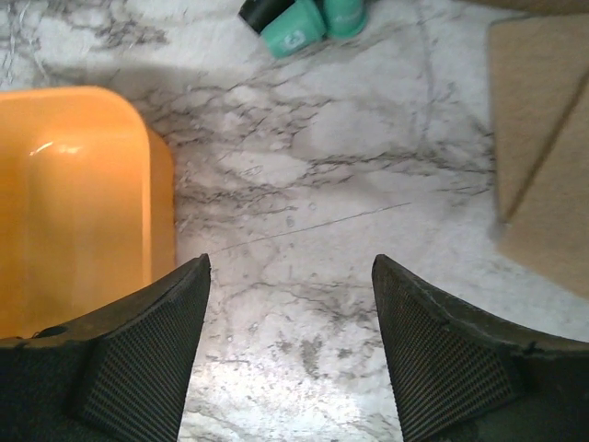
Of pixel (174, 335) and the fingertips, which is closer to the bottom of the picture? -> pixel (174, 335)
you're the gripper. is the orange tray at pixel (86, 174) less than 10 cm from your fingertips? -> nope
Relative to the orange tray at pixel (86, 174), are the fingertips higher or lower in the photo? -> lower
